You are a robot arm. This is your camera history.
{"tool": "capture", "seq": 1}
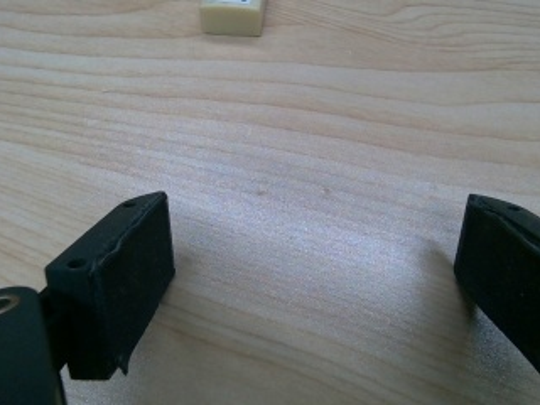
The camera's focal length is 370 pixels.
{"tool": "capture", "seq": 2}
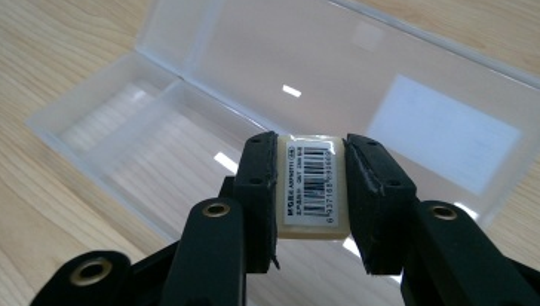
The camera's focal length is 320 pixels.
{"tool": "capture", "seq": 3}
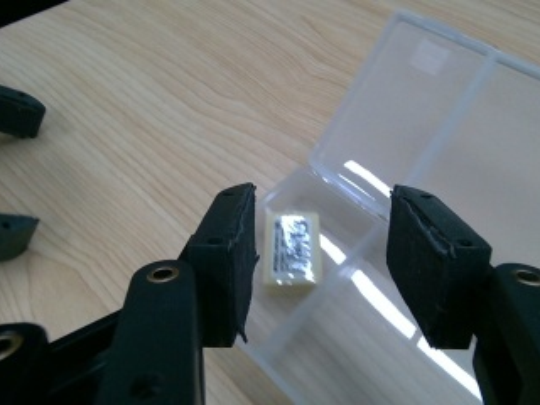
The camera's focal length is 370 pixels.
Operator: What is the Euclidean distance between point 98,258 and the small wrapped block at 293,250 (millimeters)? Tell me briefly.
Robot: The distance is about 85 mm.
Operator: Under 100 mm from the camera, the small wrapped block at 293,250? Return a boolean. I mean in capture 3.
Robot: False
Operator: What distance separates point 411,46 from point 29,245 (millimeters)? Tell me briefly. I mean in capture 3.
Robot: About 185 mm apart.
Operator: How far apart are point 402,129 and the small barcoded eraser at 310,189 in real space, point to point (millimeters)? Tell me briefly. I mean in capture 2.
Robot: approx 126 mm
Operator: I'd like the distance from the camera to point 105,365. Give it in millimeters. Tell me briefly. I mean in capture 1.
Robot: It's roughly 65 mm from the lens.
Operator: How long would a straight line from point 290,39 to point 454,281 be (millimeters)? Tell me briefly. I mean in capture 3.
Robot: About 223 mm apart.
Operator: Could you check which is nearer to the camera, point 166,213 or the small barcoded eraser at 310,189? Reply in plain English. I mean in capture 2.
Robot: The small barcoded eraser at 310,189, by the look of it.
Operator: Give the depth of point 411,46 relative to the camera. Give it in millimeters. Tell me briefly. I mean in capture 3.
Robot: Estimated at 141 mm.
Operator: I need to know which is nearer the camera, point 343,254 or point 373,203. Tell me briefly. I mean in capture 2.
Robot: It's point 373,203.
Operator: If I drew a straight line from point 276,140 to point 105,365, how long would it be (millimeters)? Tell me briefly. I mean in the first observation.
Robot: Estimated: 81 mm.
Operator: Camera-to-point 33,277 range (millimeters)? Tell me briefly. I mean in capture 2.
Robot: Close to 147 mm.
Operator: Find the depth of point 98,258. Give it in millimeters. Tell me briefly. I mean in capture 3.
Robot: It's 165 mm away.
